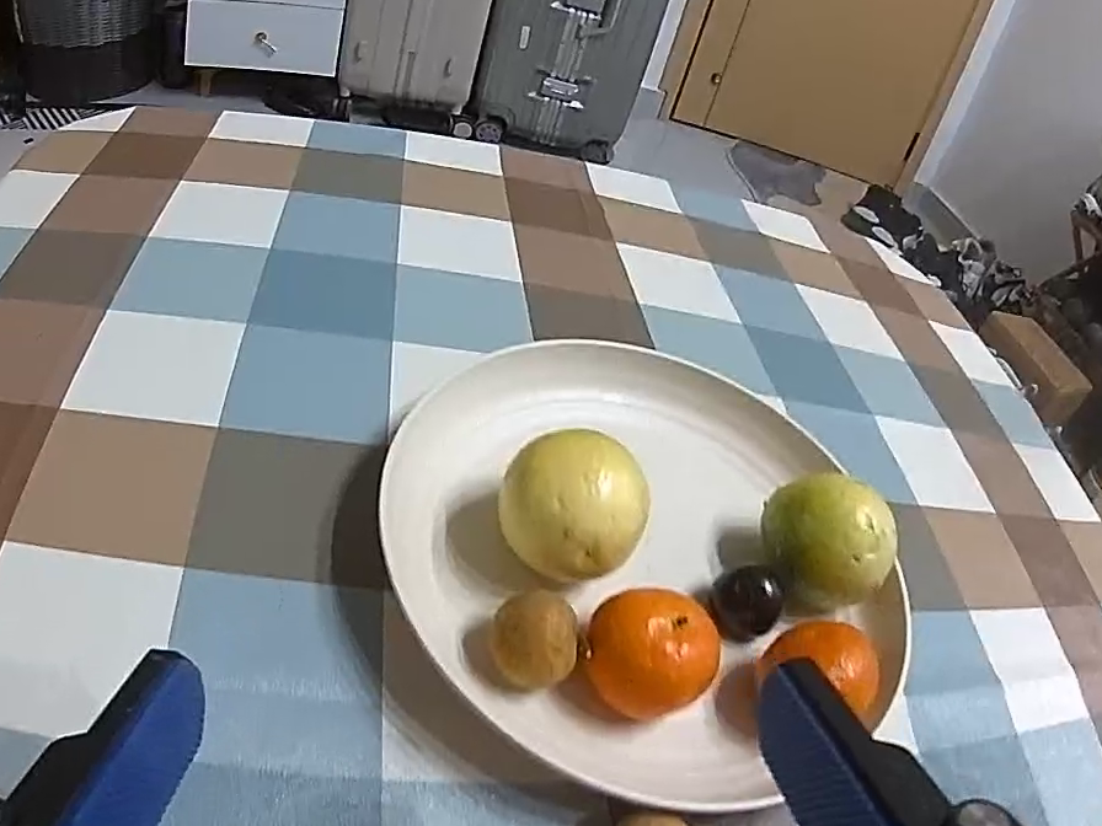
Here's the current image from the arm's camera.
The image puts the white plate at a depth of 31.6 cm.
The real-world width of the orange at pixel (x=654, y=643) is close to 4.0 cm.
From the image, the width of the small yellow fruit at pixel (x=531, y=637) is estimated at 2.5 cm.
